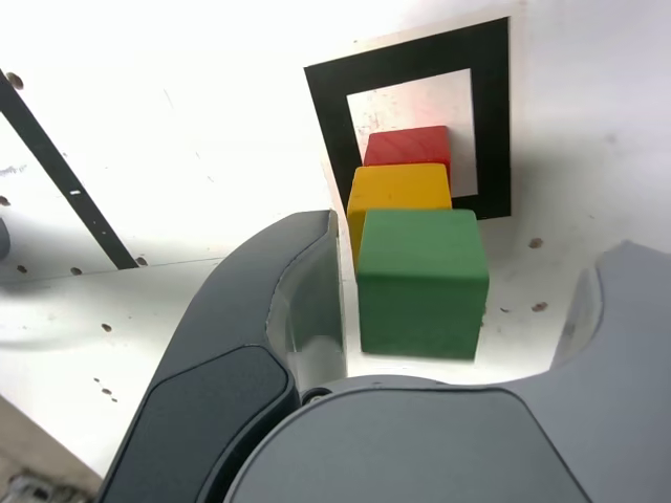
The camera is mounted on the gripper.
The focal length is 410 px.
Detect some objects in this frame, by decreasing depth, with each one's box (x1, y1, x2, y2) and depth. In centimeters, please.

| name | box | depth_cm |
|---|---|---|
| red block | [364, 126, 451, 178] | 19.9 |
| yellow block | [347, 163, 452, 266] | 16.8 |

